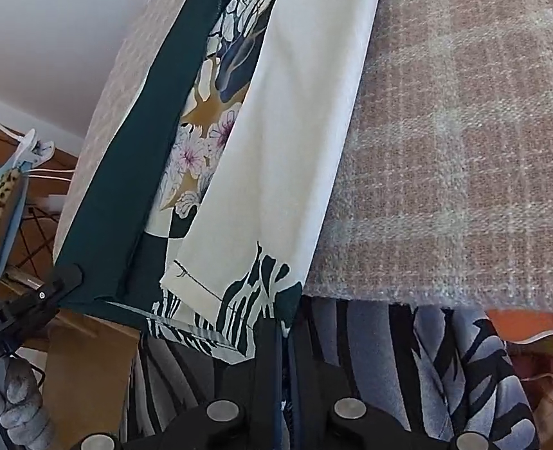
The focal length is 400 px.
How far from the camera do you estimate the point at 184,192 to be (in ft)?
0.827

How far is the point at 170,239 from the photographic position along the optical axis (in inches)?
9.68

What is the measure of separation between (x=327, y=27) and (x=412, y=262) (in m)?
0.130

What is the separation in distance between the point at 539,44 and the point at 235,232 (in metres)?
0.156

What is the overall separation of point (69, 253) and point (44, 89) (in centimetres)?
139.0

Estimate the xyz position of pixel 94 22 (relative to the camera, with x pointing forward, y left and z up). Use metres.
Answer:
(0.935, 0.507, 0.570)

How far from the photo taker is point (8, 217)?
713 millimetres

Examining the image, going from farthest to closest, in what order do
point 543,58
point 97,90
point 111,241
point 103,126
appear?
point 97,90
point 103,126
point 111,241
point 543,58

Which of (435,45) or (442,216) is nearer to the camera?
(442,216)

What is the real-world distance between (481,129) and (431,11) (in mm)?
73

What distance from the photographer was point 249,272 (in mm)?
171

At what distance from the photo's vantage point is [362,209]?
0.509 ft

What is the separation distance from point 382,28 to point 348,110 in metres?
0.058

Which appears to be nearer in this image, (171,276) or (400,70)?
(400,70)

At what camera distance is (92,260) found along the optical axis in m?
0.288

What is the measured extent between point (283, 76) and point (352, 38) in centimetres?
4.5

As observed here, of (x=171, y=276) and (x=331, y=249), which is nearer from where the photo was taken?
(x=331, y=249)

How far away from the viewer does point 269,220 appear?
169mm

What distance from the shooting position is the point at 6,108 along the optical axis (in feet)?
4.787

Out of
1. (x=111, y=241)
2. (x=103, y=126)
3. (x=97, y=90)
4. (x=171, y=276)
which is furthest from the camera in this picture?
(x=97, y=90)

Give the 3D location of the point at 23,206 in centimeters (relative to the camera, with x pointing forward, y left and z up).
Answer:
(75.3, 55.4, 4.3)

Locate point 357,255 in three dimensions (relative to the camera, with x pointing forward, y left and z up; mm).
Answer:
(150, -31, -12)

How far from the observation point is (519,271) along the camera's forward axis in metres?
0.103
